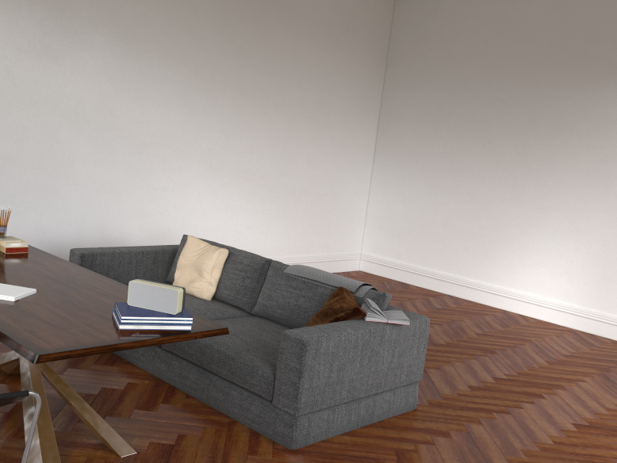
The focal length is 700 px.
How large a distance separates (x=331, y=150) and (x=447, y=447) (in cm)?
538

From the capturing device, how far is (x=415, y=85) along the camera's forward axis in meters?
9.22

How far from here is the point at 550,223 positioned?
802 centimetres

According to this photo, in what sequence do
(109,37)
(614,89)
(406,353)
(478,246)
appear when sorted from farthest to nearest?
(478,246)
(614,89)
(109,37)
(406,353)

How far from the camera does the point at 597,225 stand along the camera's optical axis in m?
7.67

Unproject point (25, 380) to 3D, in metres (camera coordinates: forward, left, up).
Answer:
(3.72, 1.53, -0.81)

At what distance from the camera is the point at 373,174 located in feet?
31.8

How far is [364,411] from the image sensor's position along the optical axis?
434 cm

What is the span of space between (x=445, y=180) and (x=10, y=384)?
19.9 feet

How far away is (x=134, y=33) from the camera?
6690 mm

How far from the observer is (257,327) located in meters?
4.87

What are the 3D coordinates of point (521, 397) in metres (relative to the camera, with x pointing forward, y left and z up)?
(5.30, -1.59, -1.24)

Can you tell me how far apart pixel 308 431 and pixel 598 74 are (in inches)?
219

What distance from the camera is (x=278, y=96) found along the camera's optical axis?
820 cm

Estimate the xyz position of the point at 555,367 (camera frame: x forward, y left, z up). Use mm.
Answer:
(6220, -2159, -1192)

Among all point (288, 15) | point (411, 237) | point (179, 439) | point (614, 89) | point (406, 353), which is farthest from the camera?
point (411, 237)

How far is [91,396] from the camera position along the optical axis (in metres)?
4.28

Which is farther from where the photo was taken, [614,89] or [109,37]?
[614,89]

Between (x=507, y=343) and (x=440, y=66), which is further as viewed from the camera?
(x=440, y=66)

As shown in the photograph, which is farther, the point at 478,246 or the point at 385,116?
the point at 385,116

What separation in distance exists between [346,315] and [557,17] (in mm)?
5227

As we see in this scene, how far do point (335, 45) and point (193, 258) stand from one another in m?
4.17

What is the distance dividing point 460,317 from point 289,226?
2.36 metres
